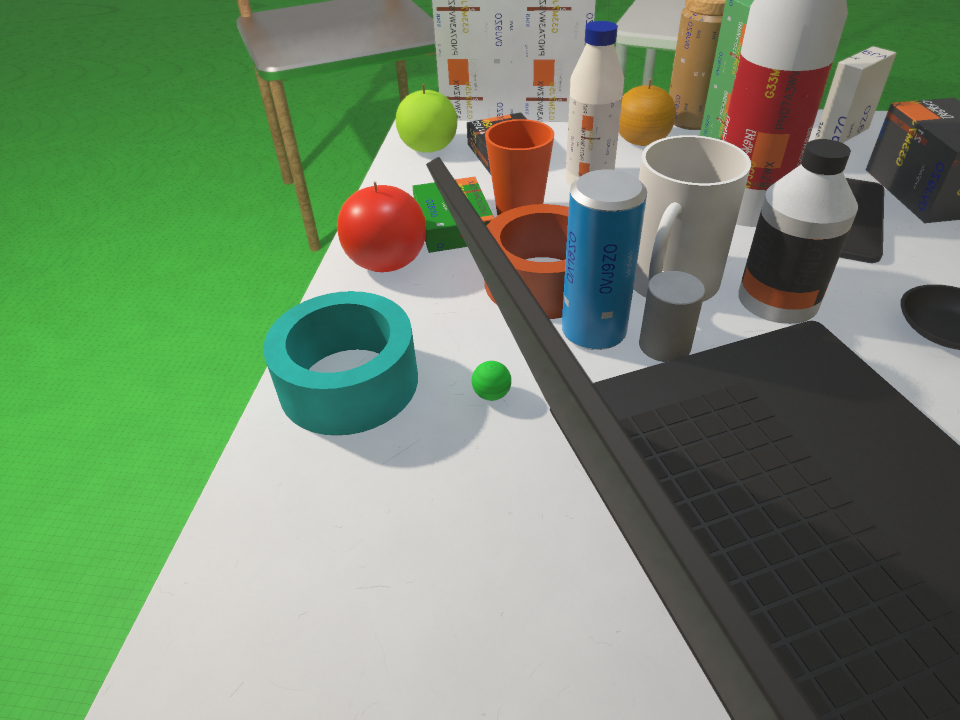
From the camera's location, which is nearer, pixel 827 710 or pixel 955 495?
pixel 827 710

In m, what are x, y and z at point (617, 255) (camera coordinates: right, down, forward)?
(0.097, -0.074, 0.482)

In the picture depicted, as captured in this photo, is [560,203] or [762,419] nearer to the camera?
[762,419]

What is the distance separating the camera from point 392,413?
50.0 cm

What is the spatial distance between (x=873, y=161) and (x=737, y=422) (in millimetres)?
432

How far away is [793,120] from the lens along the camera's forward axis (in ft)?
1.955

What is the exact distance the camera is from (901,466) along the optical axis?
17.36 inches

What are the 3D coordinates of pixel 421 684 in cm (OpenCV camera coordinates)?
(-3.1, 17.2, 36.4)

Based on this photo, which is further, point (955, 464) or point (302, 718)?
point (955, 464)

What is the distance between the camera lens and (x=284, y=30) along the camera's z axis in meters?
1.614

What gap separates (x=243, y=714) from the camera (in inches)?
14.02

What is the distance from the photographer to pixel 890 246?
0.638 meters

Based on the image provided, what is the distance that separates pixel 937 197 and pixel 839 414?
312 millimetres

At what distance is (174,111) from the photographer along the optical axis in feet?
7.973

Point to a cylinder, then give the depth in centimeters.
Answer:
(671, 315), 50.3 centimeters

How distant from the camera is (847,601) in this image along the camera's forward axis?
1.231 feet

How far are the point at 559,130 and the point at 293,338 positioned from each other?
482mm

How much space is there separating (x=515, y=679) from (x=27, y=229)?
80.50 inches
